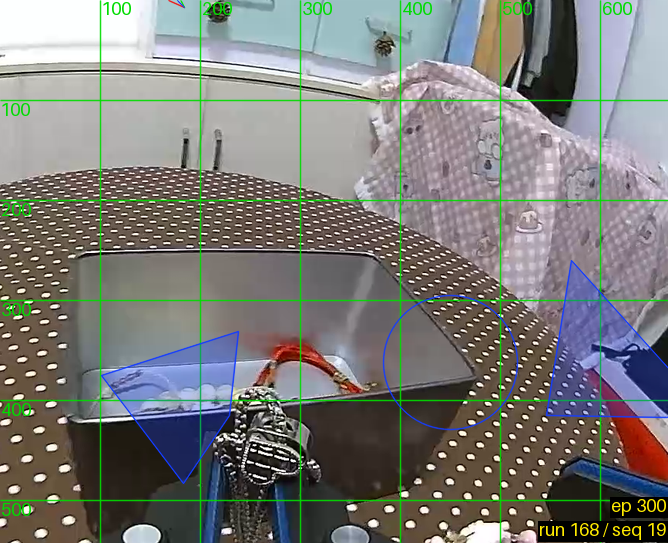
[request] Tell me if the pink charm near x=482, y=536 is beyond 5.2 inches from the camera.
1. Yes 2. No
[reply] 1.
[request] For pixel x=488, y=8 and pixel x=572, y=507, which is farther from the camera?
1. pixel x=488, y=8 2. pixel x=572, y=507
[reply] 1.
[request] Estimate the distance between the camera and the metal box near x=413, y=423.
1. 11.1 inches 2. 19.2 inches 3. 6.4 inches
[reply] 3.
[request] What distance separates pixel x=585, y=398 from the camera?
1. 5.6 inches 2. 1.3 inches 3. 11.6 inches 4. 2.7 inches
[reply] 3.
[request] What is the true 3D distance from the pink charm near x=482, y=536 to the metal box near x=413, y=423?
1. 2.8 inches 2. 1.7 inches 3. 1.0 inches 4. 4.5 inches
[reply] 1.
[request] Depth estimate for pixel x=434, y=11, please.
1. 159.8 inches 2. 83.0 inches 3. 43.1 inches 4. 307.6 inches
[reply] 3.
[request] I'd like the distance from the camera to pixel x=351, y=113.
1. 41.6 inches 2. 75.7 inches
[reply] 1.
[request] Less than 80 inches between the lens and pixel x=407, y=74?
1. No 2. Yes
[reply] 2.
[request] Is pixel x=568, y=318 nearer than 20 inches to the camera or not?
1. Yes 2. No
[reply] 2.
